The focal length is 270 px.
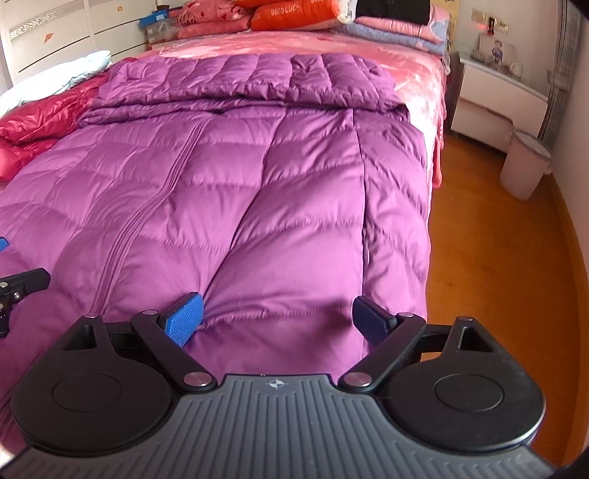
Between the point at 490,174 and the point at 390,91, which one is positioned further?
the point at 490,174

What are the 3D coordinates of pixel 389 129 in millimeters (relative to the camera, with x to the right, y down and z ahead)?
(113, -123, 274)

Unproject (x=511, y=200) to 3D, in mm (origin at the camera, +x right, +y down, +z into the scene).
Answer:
(1079, -189, 990)

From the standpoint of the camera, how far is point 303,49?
79.0 cm

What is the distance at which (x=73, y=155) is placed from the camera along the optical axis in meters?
0.272

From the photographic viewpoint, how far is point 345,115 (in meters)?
0.290

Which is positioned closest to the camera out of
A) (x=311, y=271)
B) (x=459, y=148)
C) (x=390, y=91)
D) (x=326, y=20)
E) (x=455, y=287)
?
(x=311, y=271)

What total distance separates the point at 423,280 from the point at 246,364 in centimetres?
16.7

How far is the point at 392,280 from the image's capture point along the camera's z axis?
0.185 meters

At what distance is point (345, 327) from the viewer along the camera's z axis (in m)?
0.153

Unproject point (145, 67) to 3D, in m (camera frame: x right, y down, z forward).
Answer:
(-0.261, -0.316, 0.381)

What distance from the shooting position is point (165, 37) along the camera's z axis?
173.0 centimetres

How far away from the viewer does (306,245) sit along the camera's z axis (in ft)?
0.571

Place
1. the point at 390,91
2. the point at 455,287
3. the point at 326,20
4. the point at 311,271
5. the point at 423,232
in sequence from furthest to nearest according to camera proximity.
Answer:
the point at 326,20 > the point at 455,287 > the point at 390,91 > the point at 423,232 > the point at 311,271

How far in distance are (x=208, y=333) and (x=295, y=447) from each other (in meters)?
0.121

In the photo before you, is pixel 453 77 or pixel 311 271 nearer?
pixel 311 271

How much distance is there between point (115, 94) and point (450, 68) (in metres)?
1.557

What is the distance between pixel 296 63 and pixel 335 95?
5.42 inches

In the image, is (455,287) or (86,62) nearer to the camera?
(86,62)

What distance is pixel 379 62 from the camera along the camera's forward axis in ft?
2.267

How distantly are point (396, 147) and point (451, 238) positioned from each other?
0.770m

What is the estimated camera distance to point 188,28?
53.92 inches

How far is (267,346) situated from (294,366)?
19 millimetres
